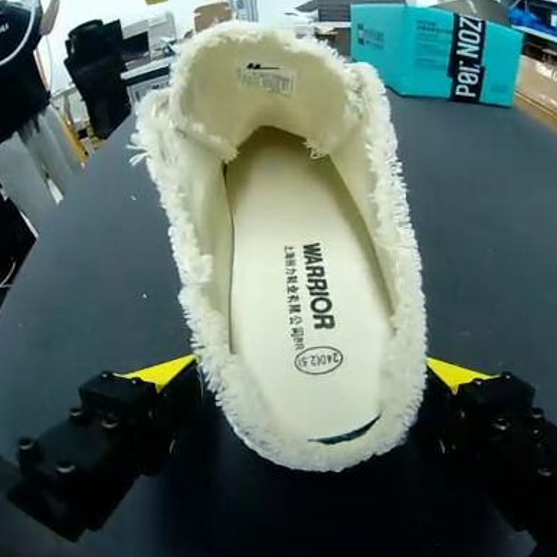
<question>If this photo were rotated a quarter turn clockwise, which part would the teal shoebox near 425,51 end up in, top or bottom? Format: JSON</question>
<answer>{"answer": "bottom"}</answer>
<question>Working rightmost-first in the camera view, which should be grasped before the other, the insole near 310,327 or the teal shoebox near 425,51? Format: JSON</question>
<answer>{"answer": "the teal shoebox"}</answer>
<question>If the image is read out row by row starting from the top, is the insole near 310,327 reached before the teal shoebox near 425,51? Format: JSON</question>
<answer>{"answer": "no"}</answer>
<question>If depth is the z coordinate along the optical axis, pointing away from the lens, is the depth of the teal shoebox near 425,51 higher than that of the shoe near 265,144? Format: JSON</question>
<answer>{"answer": "yes"}</answer>
<question>If the photo is cropped starting at the upper edge, would the teal shoebox near 425,51 be removed before the shoe near 265,144? Format: JSON</question>
<answer>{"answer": "yes"}</answer>
